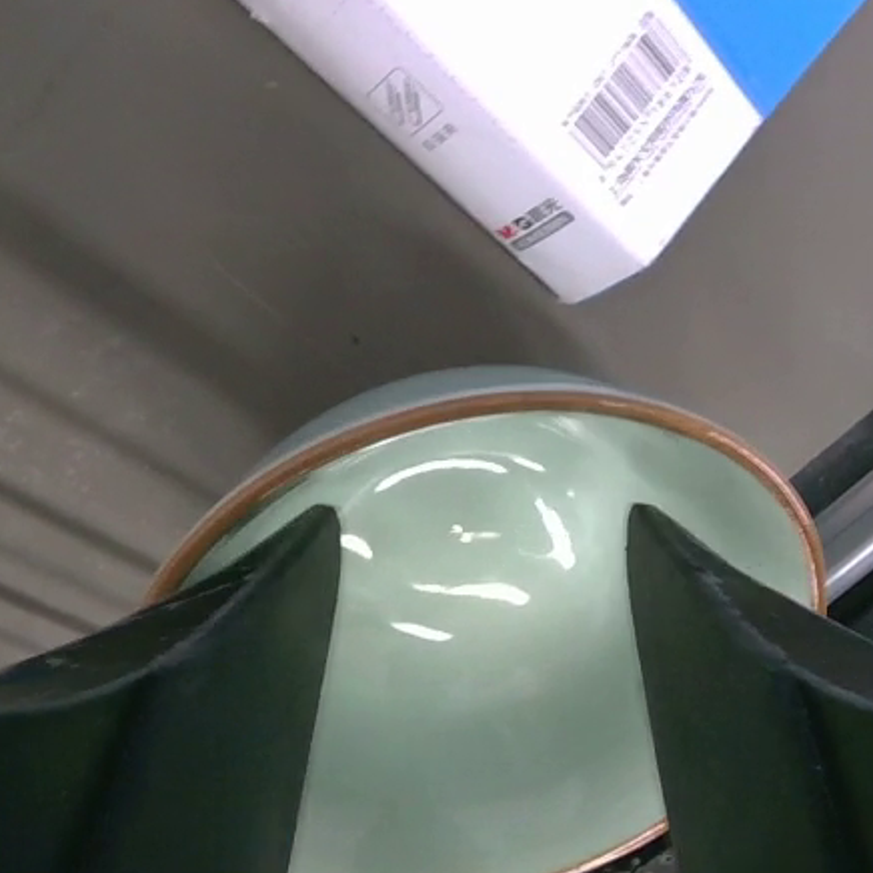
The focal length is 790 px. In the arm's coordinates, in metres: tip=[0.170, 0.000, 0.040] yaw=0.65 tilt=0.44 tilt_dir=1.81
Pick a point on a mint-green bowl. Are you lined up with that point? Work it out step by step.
Mint-green bowl: at (483, 751)
Where the gripper would land: (472, 484)
Gap right in the picture: about -0.001 m
Gap up in the picture: about -0.054 m
Picture right, in the arm's axes = (cos(yaw), sin(yaw)) = (cos(0.65), sin(0.65)) = (0.796, 0.605)
Picture up, in the arm's axes = (-sin(yaw), cos(yaw)) = (-0.605, 0.796)
Move = gap right * picture right + gap up * picture up = -0.001 * (0.796, 0.605) + (-0.054) * (-0.605, 0.796) = (0.032, -0.044) m
Target = tip + move = (0.170, 0.000) + (0.032, -0.044) = (0.202, -0.044) m
Distance to move = sqrt(0.032^2 + (-0.044)^2) = 0.054 m
Lined up (within 0.02 m)? 0.054 >= 0.02, so no
